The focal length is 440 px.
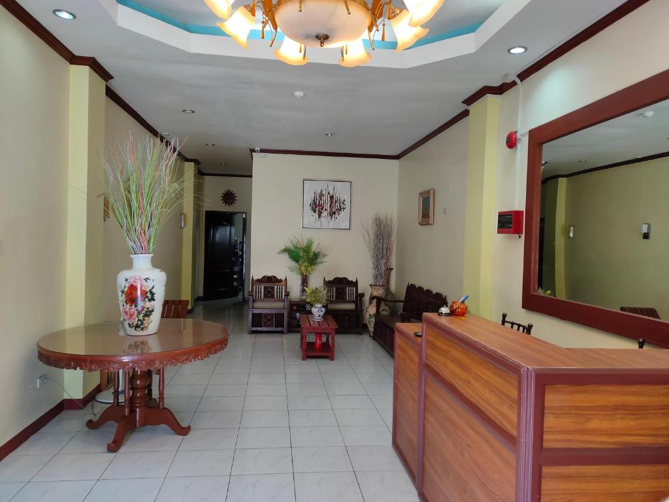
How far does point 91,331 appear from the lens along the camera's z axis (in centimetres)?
327

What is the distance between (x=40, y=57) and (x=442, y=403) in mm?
3513

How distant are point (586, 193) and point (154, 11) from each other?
3.31 metres

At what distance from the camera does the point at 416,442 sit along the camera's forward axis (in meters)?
2.56

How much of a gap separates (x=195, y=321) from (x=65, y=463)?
125 cm

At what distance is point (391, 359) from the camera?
5.50 m

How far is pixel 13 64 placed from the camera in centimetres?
284

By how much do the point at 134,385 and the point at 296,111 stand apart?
128 inches

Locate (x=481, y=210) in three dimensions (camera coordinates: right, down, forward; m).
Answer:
(1.34, -0.37, 4.04)

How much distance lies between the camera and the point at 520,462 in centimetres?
144

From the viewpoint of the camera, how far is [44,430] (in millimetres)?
3244

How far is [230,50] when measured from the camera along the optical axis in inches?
136

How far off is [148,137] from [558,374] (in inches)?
223

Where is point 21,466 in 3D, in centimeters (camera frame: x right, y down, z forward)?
(-193, 133, 273)

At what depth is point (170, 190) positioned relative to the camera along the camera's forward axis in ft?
10.3

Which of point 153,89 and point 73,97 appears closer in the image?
point 73,97

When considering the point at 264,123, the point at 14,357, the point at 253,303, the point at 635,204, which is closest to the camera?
the point at 635,204

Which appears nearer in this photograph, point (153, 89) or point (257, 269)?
point (153, 89)

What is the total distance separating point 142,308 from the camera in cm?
303

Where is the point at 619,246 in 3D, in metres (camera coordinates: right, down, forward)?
(1.66, -0.03, 2.58)

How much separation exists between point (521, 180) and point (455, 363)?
214 centimetres

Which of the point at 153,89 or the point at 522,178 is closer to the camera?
the point at 522,178

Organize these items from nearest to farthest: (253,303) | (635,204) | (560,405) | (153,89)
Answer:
1. (560,405)
2. (635,204)
3. (153,89)
4. (253,303)
